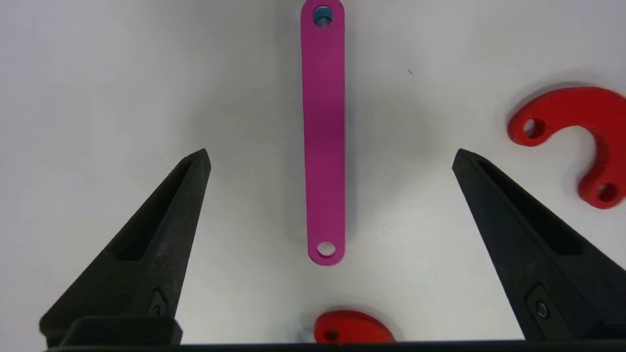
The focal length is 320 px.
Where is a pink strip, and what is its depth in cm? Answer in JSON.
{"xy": [323, 39], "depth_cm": 13.6}
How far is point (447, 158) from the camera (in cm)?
16.4
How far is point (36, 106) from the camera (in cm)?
17.4
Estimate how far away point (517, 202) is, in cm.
9.2
